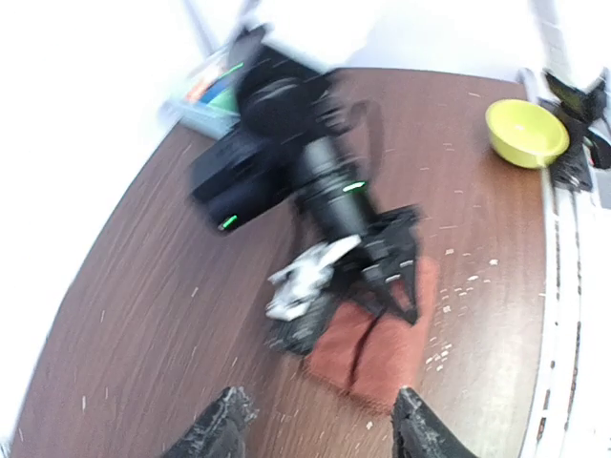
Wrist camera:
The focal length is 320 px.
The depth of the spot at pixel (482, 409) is 24.9 centimeters.
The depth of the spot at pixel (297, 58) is 16.4 centimeters.
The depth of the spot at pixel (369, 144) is 45.8 centimeters.
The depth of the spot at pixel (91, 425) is 32.5 centimeters.
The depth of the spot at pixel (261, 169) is 24.2 centimeters.
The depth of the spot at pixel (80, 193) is 49.5 centimeters.
